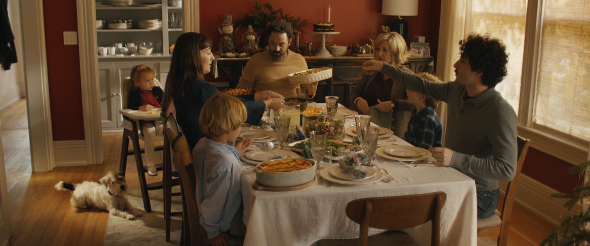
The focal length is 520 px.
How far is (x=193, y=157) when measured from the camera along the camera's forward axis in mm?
2225

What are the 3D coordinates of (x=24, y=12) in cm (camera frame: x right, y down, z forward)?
(-222, -91, 429)

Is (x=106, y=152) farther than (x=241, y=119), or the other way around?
(x=106, y=152)

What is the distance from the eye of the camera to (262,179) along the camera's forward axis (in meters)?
1.94

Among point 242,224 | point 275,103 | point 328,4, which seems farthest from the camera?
point 328,4

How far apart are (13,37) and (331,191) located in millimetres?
5621

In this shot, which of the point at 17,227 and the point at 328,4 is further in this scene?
the point at 328,4

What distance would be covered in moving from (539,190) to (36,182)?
3887 mm

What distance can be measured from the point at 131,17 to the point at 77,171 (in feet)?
7.55

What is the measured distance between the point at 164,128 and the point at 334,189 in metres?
1.03

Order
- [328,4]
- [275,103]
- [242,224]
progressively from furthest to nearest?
[328,4], [275,103], [242,224]

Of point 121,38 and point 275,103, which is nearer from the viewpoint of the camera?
point 275,103

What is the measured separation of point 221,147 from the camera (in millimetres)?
2139

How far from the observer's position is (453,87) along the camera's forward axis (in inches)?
106

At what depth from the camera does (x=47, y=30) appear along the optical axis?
14.5ft

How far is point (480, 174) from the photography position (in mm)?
2219

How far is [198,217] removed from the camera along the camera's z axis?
6.97 ft

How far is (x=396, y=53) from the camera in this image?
3.60 meters

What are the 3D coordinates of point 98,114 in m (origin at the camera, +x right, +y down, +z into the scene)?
(-1.76, -0.08, 4.70)

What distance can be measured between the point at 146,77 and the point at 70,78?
990 mm

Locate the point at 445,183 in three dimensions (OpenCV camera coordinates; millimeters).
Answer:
(589, 238, 2037)

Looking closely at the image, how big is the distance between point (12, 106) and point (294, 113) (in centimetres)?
595

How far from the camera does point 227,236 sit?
7.01 ft
